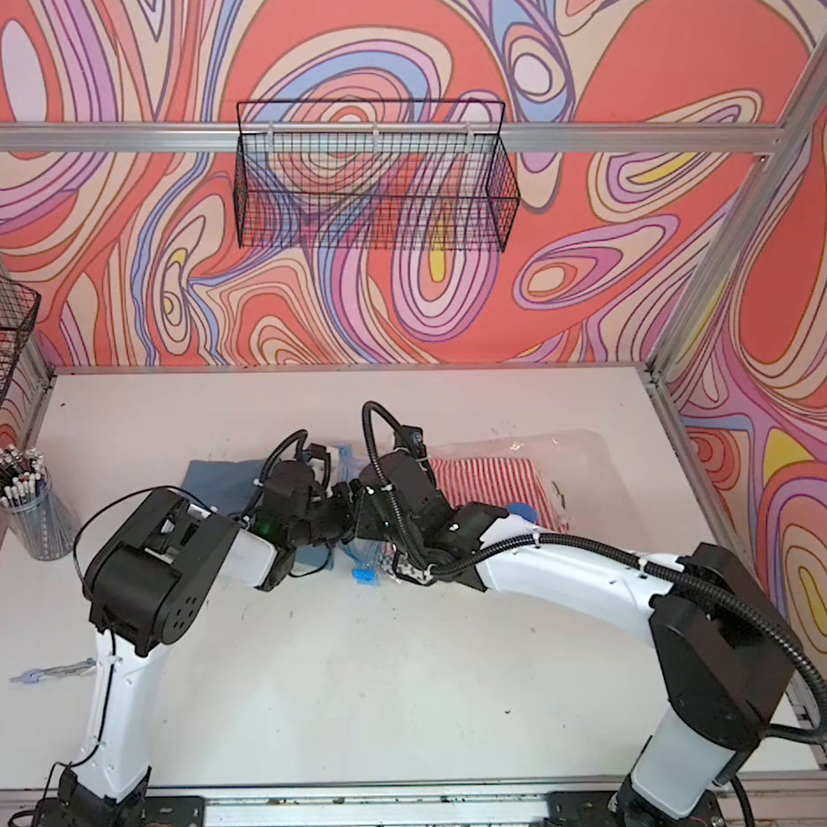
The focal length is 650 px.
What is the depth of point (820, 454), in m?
0.866
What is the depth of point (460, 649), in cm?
89.7
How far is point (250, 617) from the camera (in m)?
0.916
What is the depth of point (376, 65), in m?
0.869
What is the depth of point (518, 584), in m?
0.595
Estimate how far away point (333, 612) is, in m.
0.926
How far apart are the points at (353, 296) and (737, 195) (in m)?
0.619
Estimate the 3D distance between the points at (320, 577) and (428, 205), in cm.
60.4
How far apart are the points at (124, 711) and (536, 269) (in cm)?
92.4
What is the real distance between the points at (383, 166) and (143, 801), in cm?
88.9
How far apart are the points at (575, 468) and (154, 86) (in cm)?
85.8
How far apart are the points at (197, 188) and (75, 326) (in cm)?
37.5
